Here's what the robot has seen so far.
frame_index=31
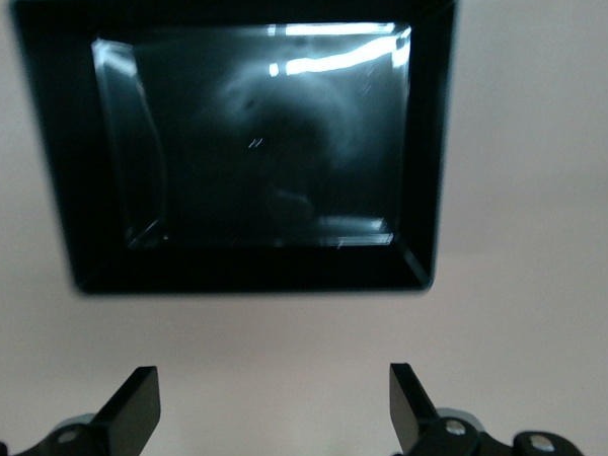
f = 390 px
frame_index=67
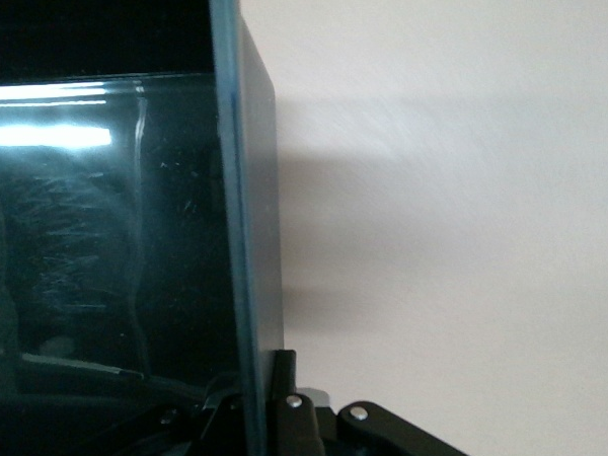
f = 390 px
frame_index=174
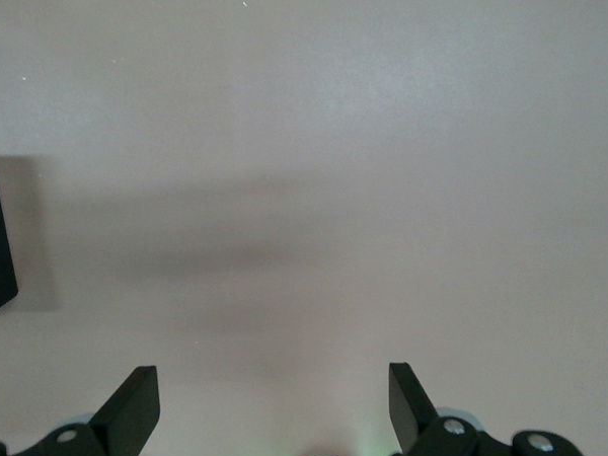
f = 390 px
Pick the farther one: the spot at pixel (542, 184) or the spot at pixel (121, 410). The spot at pixel (542, 184).
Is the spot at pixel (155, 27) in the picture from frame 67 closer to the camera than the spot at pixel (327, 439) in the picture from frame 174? Yes.
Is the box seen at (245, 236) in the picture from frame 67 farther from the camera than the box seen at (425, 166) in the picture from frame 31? No.
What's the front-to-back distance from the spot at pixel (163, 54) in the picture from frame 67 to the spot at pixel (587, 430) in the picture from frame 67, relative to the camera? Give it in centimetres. 10.6cm.
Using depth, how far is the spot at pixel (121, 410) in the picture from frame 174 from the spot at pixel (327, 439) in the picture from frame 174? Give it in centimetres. 66.4cm.
